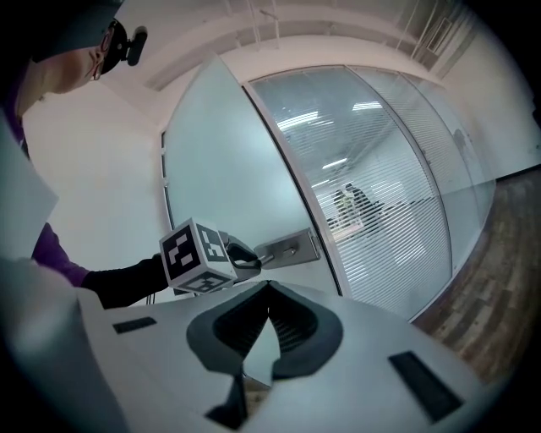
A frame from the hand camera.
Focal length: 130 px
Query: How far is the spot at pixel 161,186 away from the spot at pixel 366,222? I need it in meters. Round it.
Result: approximately 1.41m
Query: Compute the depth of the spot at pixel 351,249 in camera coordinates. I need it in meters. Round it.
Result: approximately 0.61m
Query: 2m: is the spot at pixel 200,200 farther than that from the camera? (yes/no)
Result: no
